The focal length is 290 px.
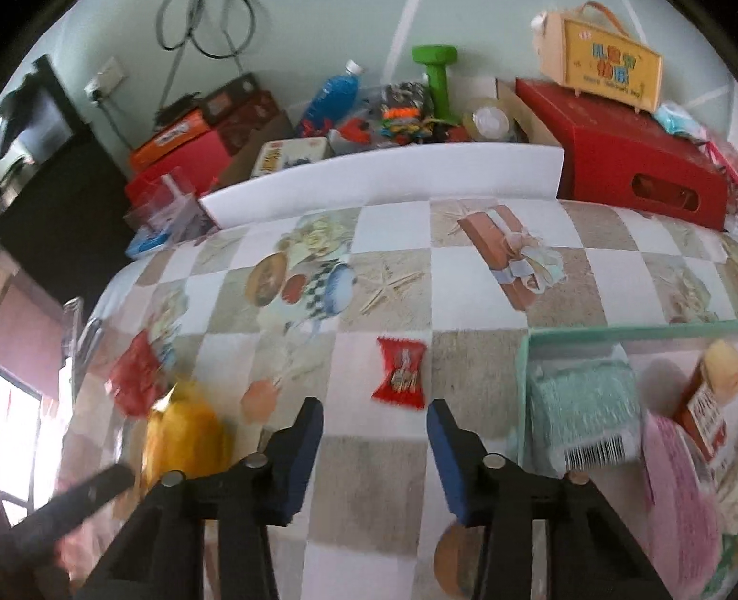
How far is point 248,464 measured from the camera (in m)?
0.07

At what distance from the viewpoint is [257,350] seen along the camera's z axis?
0.20m

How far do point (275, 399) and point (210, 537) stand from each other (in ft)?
0.37

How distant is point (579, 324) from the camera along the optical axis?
0.15 meters

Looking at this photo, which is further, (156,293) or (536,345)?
(156,293)

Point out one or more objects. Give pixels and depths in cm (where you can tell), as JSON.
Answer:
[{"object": "red-and-cream pack", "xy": [706, 411]}, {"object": "teal pack", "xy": [582, 411], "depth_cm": 10.2}, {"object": "pink pack", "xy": [678, 497]}]

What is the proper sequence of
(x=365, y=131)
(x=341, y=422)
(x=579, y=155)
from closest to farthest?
(x=341, y=422) < (x=579, y=155) < (x=365, y=131)

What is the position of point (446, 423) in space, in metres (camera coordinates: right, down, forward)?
(0.028, 0.043, 0.095)

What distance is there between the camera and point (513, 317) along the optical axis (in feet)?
0.55

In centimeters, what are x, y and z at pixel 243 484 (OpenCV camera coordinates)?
(-3.5, 4.9, 6.3)

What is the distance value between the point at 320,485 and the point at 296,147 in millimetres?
408

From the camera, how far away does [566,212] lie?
204 millimetres

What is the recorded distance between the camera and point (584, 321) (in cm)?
15.2

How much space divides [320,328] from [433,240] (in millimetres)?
105

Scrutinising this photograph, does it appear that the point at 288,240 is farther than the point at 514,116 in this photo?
No

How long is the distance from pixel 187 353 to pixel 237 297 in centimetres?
6.7

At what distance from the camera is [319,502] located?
5.21 inches

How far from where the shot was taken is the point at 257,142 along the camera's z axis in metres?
0.42
